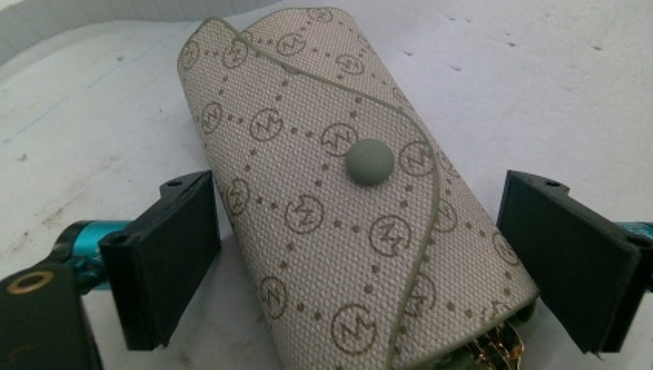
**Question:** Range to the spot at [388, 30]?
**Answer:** That's 13.6 centimeters.

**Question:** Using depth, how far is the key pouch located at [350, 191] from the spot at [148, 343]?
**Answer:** That's roughly 4.8 centimeters.

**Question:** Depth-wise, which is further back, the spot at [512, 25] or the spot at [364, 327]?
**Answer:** The spot at [512, 25] is more distant.

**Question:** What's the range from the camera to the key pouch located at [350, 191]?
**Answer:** That's 7.0 centimeters.

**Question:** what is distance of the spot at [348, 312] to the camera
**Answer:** I'd estimate 6.3 centimeters.

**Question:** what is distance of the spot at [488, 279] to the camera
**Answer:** Close to 6.7 centimeters.

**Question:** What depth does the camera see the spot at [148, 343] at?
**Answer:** The spot at [148, 343] sits about 6.2 centimeters away.

